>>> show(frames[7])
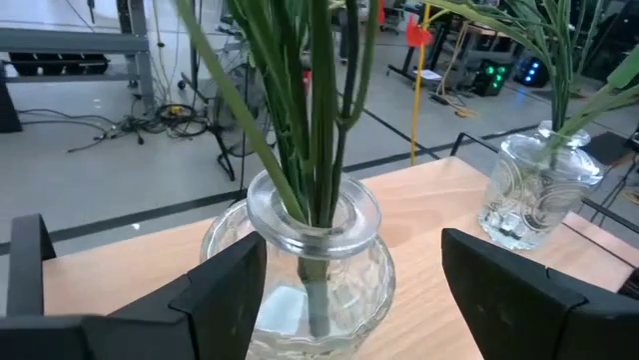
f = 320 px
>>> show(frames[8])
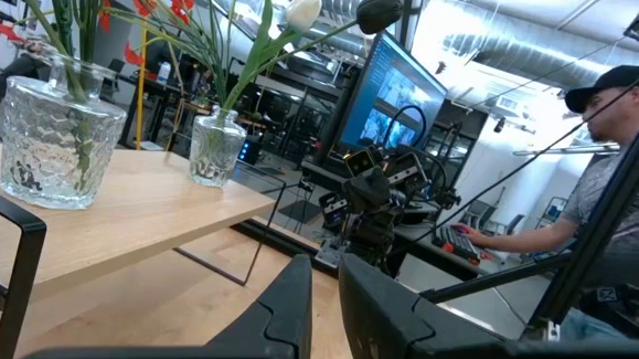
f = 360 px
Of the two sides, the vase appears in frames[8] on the left.
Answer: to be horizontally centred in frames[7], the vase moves left.
